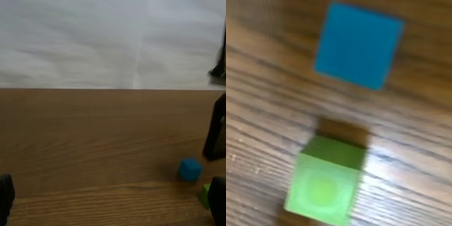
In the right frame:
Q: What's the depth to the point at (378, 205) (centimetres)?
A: About 18.1 centimetres
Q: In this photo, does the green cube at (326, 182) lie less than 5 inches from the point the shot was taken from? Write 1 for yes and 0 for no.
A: 0
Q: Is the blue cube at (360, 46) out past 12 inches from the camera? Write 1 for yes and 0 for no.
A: 0
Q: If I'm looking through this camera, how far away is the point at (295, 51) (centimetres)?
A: About 17.4 centimetres
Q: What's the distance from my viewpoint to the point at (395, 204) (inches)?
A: About 7.1 inches
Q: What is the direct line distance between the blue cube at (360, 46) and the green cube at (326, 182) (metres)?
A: About 0.055 metres
